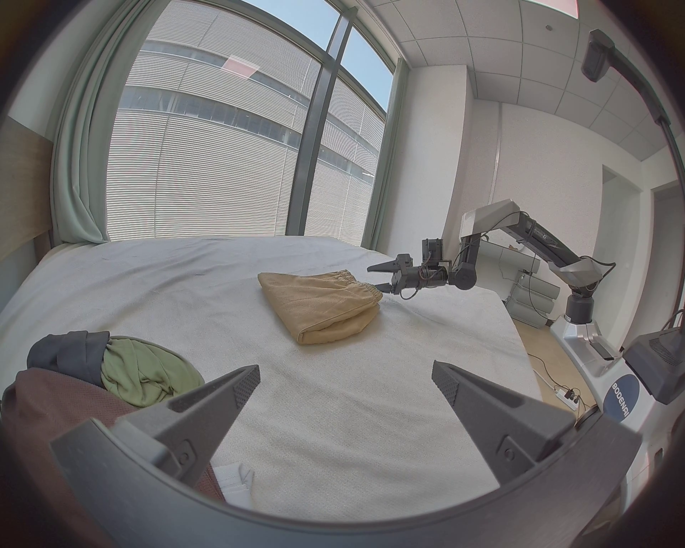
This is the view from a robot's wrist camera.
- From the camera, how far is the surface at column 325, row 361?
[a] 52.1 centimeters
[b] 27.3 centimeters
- [b] 27.3 centimeters
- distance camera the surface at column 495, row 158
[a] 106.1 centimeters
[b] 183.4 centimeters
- [b] 183.4 centimeters
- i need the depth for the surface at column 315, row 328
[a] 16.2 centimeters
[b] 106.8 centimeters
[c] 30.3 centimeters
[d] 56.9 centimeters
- [c] 30.3 centimeters
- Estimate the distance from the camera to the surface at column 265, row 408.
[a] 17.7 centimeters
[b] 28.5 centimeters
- [a] 17.7 centimeters
